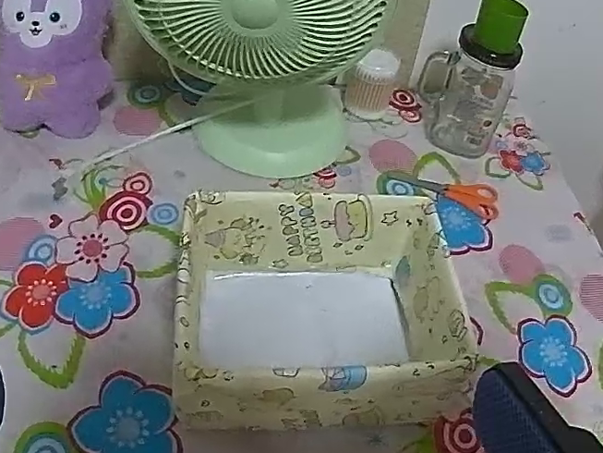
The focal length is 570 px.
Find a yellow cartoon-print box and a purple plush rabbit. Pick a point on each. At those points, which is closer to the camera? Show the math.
Yellow cartoon-print box: at (321, 396), depth ≈ 34.6 cm
Purple plush rabbit: at (51, 35), depth ≈ 55.0 cm
Compare the depths: 34.6 < 55.0
Closer: yellow cartoon-print box
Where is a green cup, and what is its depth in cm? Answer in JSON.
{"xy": [500, 24], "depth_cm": 51.7}
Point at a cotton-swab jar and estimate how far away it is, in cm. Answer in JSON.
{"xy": [374, 83], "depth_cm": 63.4}
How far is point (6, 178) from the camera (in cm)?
57.1
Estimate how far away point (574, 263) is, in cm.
52.4
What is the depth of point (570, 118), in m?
0.791
